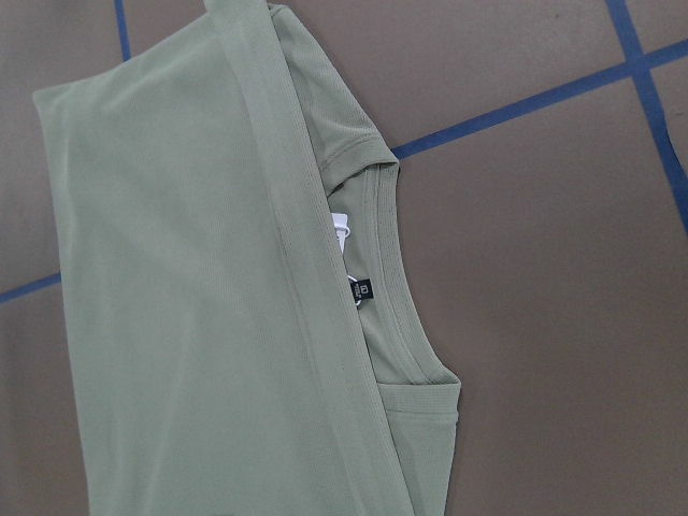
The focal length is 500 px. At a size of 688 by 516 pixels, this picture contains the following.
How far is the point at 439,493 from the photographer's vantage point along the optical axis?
32.8cm

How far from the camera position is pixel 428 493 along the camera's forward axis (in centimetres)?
33.1

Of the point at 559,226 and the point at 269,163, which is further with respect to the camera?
the point at 269,163

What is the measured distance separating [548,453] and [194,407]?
0.27 metres

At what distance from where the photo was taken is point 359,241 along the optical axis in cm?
36.5

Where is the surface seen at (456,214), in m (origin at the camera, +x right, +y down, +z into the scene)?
(0.077, -0.029, 0.343)

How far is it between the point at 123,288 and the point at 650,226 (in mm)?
415

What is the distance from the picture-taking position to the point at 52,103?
0.52 meters

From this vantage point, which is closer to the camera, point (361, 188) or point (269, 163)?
point (361, 188)

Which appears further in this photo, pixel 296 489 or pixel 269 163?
pixel 269 163

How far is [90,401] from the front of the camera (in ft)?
1.50

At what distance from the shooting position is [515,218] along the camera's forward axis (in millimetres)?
328

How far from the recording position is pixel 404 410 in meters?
0.34

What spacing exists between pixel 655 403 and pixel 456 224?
16.0 cm

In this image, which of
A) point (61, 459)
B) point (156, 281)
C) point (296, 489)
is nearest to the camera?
point (296, 489)

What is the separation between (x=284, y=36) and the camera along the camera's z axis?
40.7cm

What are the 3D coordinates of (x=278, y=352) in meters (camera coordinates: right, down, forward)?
(-0.051, 0.074, 0.382)

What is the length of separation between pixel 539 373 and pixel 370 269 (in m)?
0.13

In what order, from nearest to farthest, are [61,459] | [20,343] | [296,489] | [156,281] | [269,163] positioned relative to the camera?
1. [296,489]
2. [269,163]
3. [156,281]
4. [61,459]
5. [20,343]

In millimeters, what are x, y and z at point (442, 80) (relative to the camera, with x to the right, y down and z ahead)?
(69, -126, 356)

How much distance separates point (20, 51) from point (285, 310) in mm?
442

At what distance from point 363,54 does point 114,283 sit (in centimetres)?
29.6

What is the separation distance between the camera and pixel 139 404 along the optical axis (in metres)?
0.43
